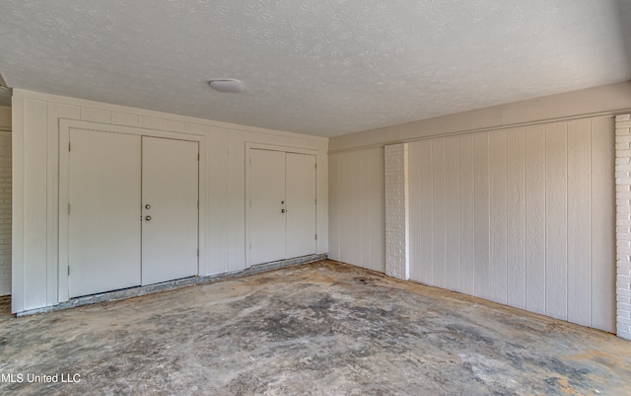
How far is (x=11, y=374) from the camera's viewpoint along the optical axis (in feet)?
7.28

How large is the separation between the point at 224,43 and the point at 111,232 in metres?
3.02

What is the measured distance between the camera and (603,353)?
8.43 ft

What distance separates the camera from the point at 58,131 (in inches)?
137

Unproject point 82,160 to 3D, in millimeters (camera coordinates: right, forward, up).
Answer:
(-2888, 3639, 464)

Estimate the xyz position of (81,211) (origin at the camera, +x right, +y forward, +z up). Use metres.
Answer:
(-2.89, 3.63, -0.17)

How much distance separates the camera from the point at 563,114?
10.6 ft

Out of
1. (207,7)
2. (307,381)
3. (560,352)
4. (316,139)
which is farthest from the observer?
(316,139)

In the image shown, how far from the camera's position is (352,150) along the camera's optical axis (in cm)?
577

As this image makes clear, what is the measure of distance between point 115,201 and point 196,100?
1.73 m

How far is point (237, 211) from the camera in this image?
197 inches

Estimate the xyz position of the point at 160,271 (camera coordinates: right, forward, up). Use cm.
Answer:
(-223, 422, -105)

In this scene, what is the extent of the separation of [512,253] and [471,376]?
6.63 feet

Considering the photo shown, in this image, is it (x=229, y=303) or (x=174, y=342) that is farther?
(x=229, y=303)

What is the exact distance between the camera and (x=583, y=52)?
233cm

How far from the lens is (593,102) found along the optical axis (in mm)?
3049

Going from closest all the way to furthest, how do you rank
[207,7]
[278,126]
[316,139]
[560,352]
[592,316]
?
[207,7] < [560,352] < [592,316] < [278,126] < [316,139]

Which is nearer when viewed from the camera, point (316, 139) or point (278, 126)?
point (278, 126)

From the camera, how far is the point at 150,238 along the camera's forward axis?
413 cm

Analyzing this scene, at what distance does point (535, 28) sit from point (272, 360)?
123 inches

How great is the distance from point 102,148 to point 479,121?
4.93 metres

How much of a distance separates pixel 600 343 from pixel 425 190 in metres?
2.53

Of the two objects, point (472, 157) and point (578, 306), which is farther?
point (472, 157)
